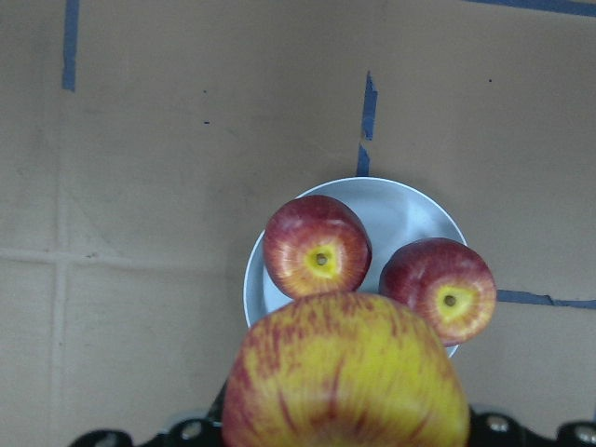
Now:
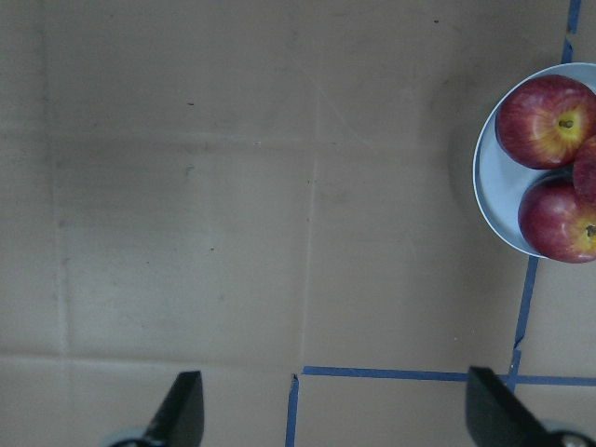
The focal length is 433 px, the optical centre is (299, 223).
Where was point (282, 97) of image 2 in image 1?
[27, 201]
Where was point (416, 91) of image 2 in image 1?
[186, 200]
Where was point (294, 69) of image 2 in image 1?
[40, 170]
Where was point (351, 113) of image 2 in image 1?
[109, 221]
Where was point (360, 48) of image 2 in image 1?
[118, 149]
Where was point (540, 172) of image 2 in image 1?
hidden
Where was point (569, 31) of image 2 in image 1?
[364, 137]
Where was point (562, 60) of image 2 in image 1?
[358, 169]
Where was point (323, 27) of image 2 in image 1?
[73, 124]
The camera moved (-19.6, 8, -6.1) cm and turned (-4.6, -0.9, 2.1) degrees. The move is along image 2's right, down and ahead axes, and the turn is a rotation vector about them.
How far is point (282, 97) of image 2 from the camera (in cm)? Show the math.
Match in image 1: (27, 201)
Lens distortion: small
With the camera's turn undone = (27, 201) rotated by (4.6, 0.9, -2.1) degrees = (33, 176)
Parallax in x = 33 − 282 = -249 px
Pixels from centre = 33 − 299 = -266 px
Depth = (focal length × move right − pixels from centre × move ahead) ÷ parallax = (433 × (-19.6) − (-266) × (-6.1)) ÷ (-249) = (-8486.8 − 1622.6) ÷ (-249) = -10109.4 ÷ (-249) = 40.6 cm
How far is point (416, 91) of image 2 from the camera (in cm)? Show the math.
Match in image 1: (186, 200)
Lens distortion: small
With the camera's turn undone = (186, 200) rotated by (4.6, 0.9, -2.1) degrees = (191, 169)
Parallax in x = 191 − 416 = -225 px
Pixels from centre = 191 − 299 = -108 px
Depth = (focal length × move right − pixels from centre × move ahead) ÷ parallax = (433 × (-19.6) − (-108) × (-6.1)) ÷ (-225) = (-8486.8 − 658.8) ÷ (-225) = -9145.6 ÷ (-225) = 40.6 cm
